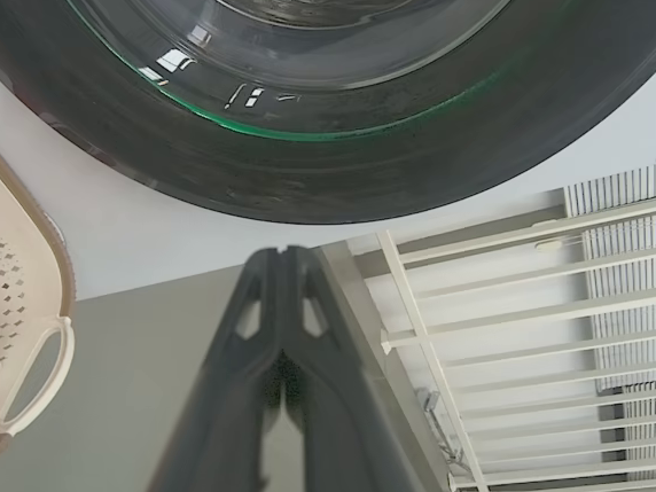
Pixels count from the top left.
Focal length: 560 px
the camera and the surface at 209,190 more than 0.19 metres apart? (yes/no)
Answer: yes
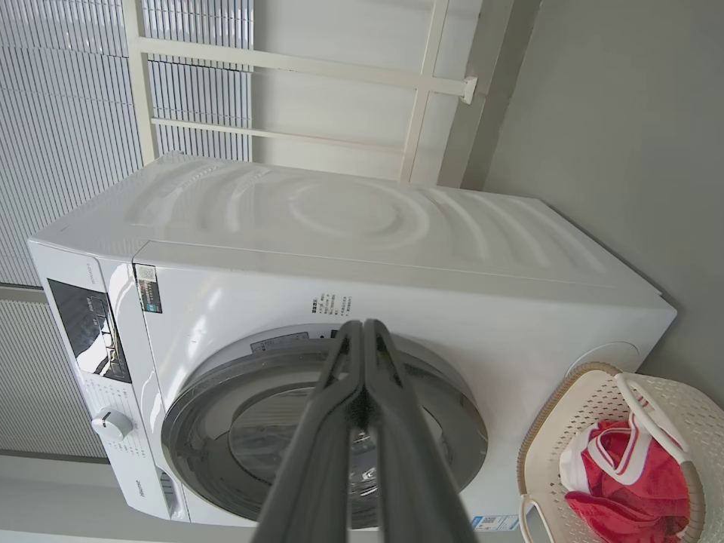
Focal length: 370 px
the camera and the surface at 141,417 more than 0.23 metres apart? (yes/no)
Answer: yes
